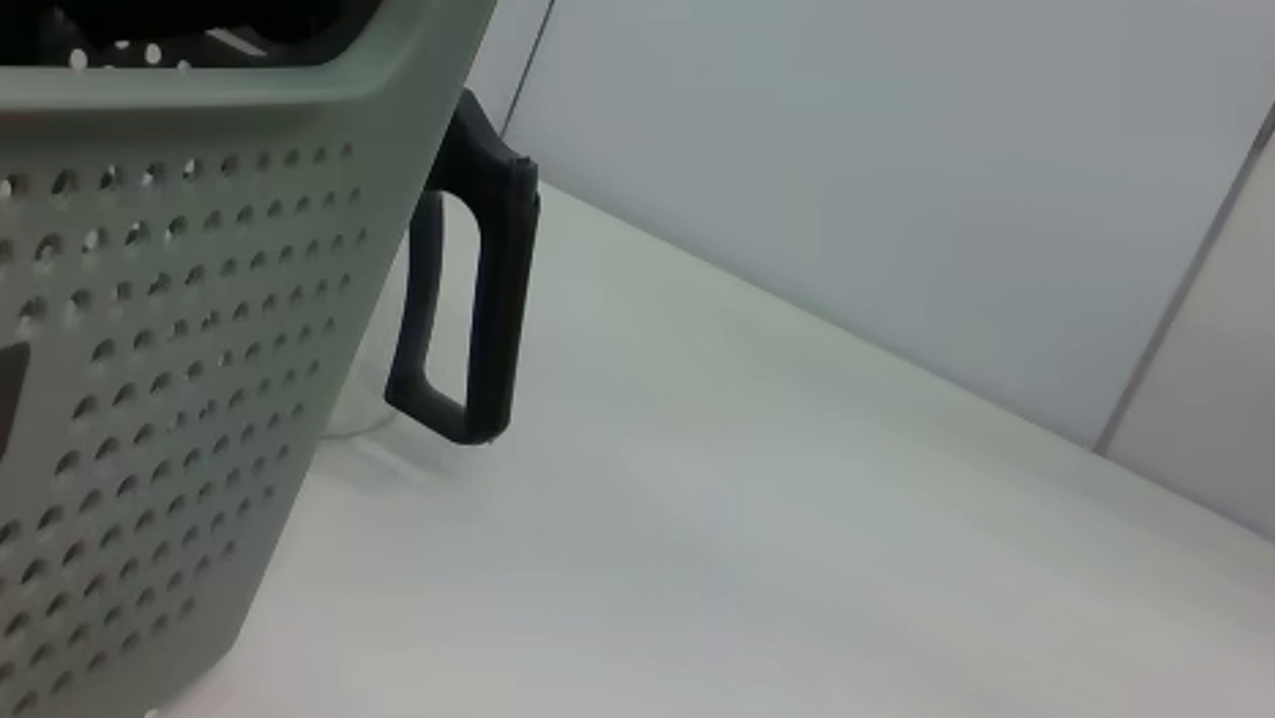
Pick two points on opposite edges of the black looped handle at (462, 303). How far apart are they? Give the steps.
Actual span ≈ 10.0 cm
Endpoints: (443, 436), (489, 125)
Span in pixels = √((489 - 443)² + (436 - 125)²) = 314 px
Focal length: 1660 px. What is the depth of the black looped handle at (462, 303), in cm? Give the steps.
Depth = focal length × actual span / span in pixels = 1660 × 10.0 / 314 = 52.9 cm
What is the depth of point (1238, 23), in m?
0.849
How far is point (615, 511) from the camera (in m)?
0.574
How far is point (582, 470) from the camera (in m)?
0.596
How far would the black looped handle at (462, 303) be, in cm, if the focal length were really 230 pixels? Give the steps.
Depth = focal length × actual span / span in pixels = 230 × 10.0 / 314 = 7.3 cm
